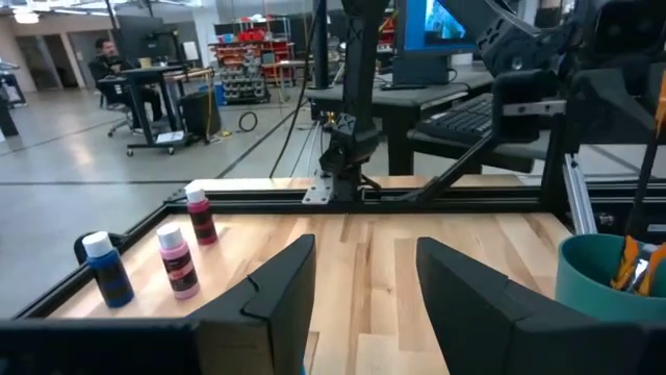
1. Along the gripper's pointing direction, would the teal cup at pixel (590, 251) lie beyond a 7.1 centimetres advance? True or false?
true
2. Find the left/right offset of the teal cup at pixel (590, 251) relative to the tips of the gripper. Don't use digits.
twenty-two centimetres to the right
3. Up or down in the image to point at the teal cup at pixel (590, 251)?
down
